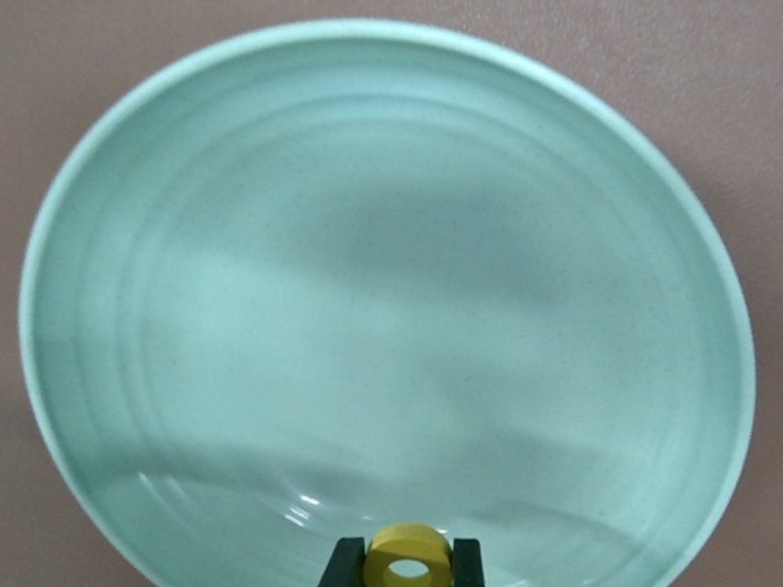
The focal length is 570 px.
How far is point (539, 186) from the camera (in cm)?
14.6
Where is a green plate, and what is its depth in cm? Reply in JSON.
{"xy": [381, 278], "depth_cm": 16.1}
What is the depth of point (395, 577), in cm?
14.9
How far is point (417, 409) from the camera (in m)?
0.177
